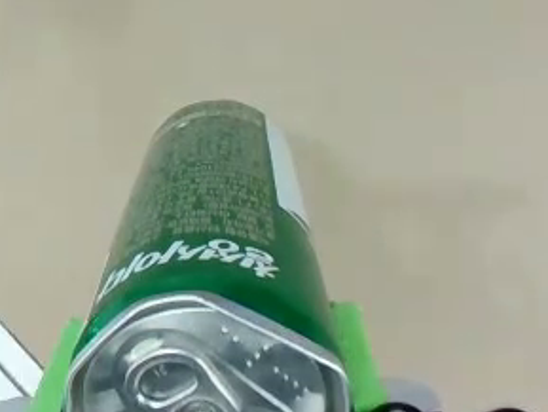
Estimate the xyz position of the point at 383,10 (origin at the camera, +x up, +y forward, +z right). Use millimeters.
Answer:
(100, 347, 60)

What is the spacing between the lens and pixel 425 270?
361 millimetres

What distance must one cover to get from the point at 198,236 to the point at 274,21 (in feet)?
0.848

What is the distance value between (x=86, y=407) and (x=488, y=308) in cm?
29.4

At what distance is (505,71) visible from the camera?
1.121ft

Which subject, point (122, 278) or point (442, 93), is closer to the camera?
point (122, 278)

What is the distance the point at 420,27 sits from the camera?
346 millimetres

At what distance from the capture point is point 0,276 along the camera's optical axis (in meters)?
0.397

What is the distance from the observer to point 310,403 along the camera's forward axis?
0.106m

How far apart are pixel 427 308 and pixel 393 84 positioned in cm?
11.9

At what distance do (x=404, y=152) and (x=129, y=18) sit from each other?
16.8 cm

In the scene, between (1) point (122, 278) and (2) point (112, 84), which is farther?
(2) point (112, 84)

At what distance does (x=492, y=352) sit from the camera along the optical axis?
1.185 feet

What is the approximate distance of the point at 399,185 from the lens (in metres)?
0.357

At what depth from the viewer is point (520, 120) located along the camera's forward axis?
1.129 feet

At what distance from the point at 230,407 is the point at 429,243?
0.883 ft

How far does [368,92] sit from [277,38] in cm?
5.6

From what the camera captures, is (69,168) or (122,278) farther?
(69,168)

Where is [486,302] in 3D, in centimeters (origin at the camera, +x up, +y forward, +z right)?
(-5.2, 35.8, 11.5)

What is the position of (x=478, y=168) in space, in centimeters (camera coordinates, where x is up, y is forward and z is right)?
(1.8, 35.0, 10.7)

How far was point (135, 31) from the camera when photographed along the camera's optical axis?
0.370 m
